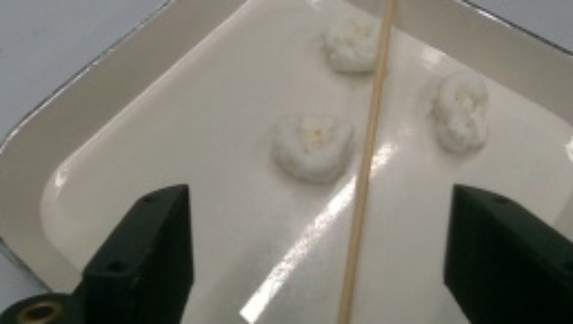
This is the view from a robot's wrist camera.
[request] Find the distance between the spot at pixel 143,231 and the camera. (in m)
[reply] ~0.075 m
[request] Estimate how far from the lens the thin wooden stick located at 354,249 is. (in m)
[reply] ~0.138 m
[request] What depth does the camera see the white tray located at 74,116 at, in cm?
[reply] ~15.0 cm
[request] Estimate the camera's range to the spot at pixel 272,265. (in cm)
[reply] ~13.6 cm
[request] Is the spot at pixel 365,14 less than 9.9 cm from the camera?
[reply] no
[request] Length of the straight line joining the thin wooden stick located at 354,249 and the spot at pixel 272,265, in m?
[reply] ~0.024 m
